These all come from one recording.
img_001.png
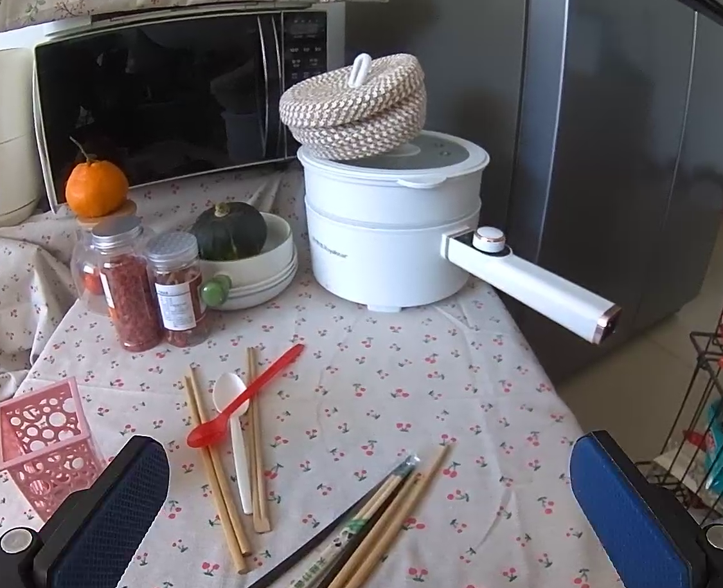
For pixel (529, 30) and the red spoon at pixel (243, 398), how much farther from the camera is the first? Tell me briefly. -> Close to 10.8 cm.
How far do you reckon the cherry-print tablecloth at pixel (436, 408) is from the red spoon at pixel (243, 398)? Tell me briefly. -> Around 18.7 cm.
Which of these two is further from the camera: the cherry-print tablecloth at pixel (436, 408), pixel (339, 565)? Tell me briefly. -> Probably the cherry-print tablecloth at pixel (436, 408).
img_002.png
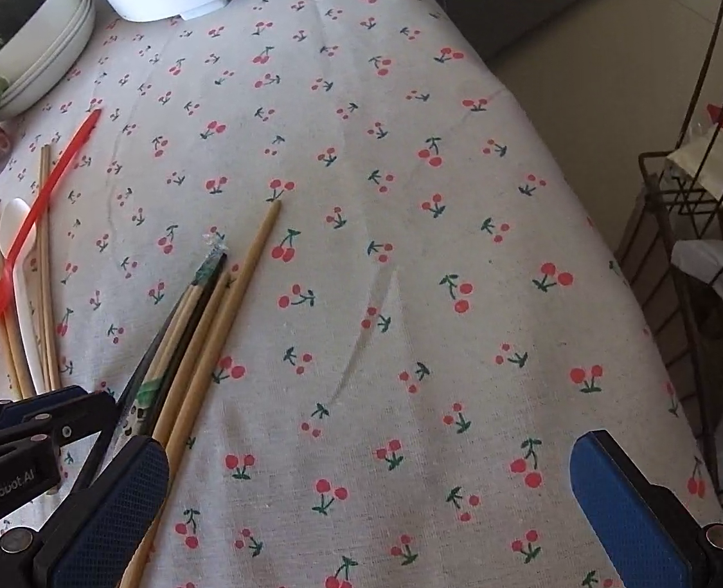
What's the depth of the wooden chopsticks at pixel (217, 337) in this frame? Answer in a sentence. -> Its depth is about 22.0 cm.
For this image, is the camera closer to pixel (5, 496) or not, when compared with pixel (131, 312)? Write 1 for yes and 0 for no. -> 1
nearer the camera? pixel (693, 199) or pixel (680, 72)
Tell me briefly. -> Pixel (693, 199), by the look of it.
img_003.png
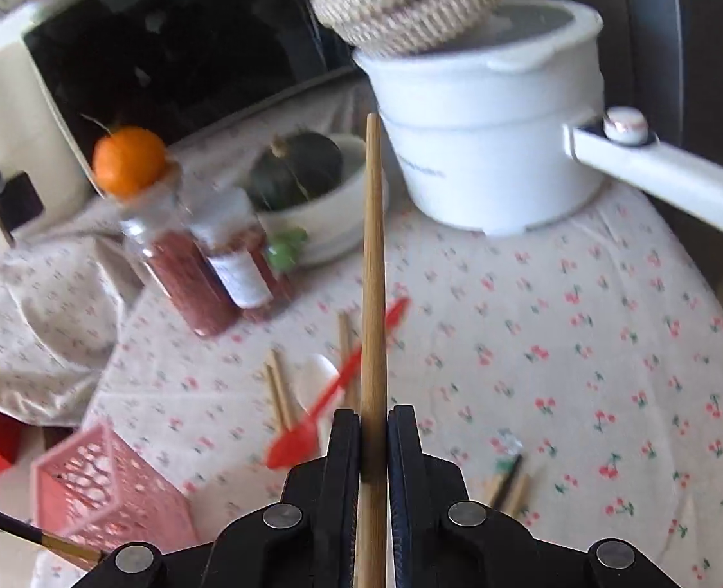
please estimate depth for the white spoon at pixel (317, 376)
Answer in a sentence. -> It's about 37.7 cm away.
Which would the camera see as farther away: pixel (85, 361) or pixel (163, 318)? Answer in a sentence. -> Pixel (85, 361), it's more distant.
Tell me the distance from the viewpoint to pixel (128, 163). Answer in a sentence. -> It's 44.2 cm away.
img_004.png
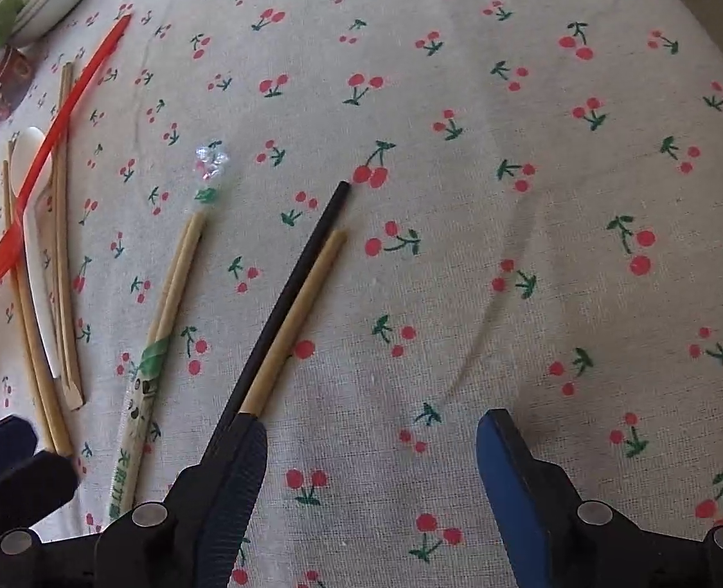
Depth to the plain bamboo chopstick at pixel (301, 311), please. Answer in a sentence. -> It's 15.3 cm away.
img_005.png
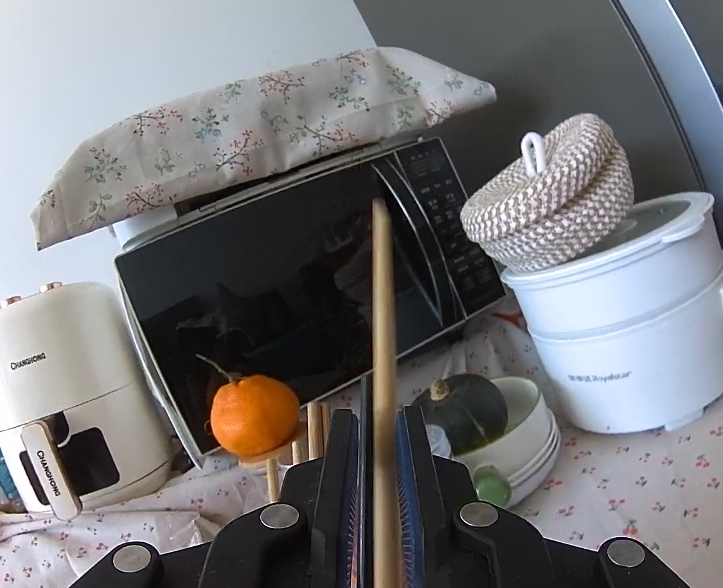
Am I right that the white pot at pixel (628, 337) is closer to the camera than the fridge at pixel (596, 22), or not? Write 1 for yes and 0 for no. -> 1
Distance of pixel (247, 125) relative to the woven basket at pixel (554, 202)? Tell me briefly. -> About 35.5 cm, straight-line.
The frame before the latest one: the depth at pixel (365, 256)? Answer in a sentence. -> That's 15.1 cm.
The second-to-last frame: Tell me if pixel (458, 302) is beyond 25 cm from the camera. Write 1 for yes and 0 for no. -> 0
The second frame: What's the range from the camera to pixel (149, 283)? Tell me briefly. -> Close to 24.7 cm.
